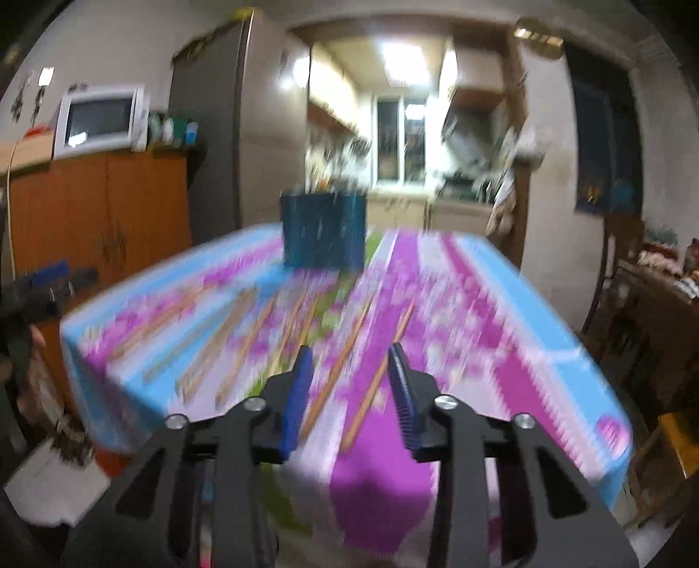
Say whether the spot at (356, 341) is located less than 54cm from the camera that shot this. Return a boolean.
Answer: true
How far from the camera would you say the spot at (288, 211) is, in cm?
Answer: approx. 42.3cm
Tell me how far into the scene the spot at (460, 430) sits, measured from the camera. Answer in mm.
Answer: approx. 65mm
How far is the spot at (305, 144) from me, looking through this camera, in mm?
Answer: approx. 1362mm
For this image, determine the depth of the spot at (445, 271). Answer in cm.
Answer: approx. 46.7cm
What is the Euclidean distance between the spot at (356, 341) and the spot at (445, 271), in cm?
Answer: approx. 27.5cm
